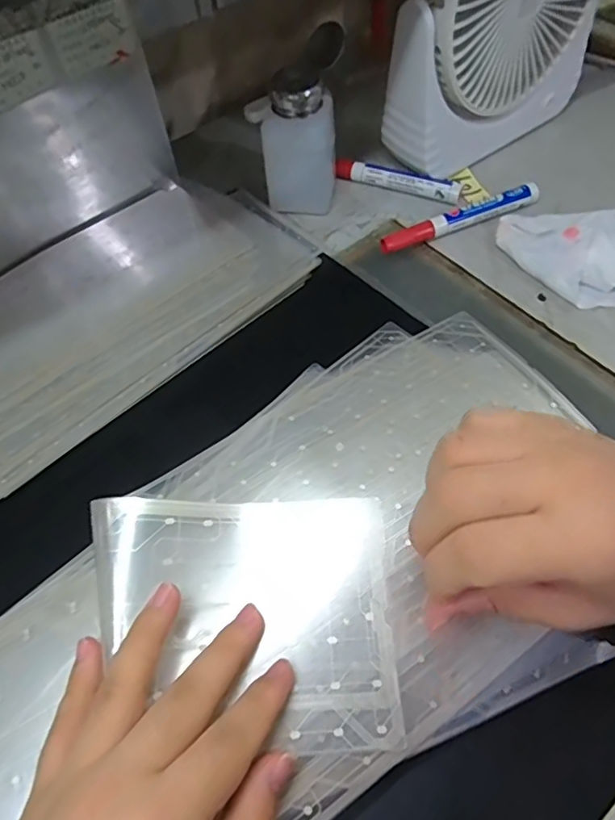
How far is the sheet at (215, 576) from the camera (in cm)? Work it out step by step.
Edge pixels: (100, 633), (392, 633)
Actual size ≈ 13.5 cm
Size in pixels = 392 − 100 = 292 px
Focal length ≈ 530 px
Depth = focal length × actual size ÷ size in pixels = 530 × 13.5 ÷ 292 = 24.5 cm
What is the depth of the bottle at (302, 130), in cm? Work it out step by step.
Edge pixels: (324, 23), (312, 215)
Actual size ≈ 15.1 cm
Size in pixels = √((324 − 312)² + (215 − 23)²) = 192 px
Depth = focal length × actual size ÷ size in pixels = 530 × 15.1 ÷ 192 = 41.7 cm
